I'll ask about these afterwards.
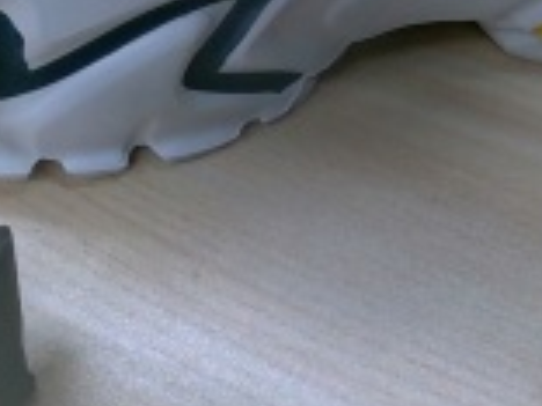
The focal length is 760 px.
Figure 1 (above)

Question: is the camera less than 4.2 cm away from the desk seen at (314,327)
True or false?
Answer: false

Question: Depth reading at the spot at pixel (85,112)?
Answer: 10.5 cm

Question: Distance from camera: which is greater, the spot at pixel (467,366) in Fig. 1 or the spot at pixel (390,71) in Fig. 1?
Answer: the spot at pixel (390,71) in Fig. 1

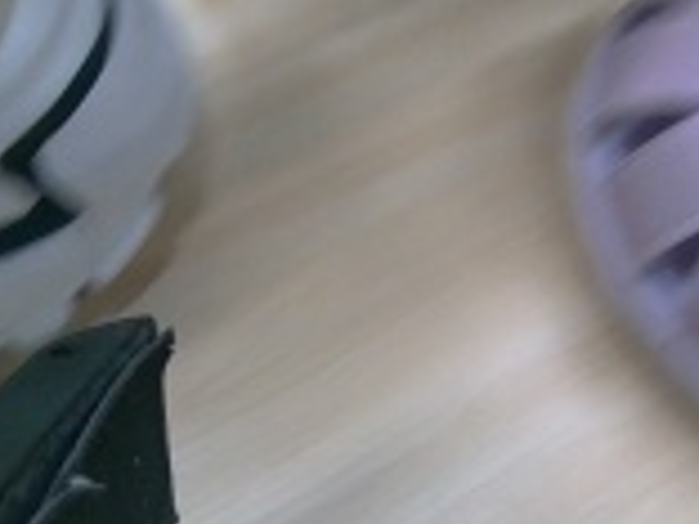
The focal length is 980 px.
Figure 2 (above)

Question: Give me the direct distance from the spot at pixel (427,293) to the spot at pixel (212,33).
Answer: 6.4 cm

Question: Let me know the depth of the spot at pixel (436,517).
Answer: 13.5 cm

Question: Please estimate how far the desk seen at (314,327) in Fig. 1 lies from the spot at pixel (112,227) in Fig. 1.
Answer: 3.3 cm

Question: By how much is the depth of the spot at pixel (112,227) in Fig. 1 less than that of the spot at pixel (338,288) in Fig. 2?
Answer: 4.2 cm

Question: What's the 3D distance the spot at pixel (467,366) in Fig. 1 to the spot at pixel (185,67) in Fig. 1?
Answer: 5.6 cm

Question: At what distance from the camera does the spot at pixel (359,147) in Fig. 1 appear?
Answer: 11.8 cm

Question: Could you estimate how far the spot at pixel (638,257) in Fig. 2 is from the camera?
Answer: 13.8 cm

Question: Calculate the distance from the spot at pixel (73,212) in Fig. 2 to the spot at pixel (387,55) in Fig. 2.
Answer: 6.9 cm

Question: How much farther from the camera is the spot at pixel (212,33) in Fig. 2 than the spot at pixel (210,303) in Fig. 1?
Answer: 7.4 cm

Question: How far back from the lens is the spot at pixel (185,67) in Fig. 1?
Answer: 10.4 cm

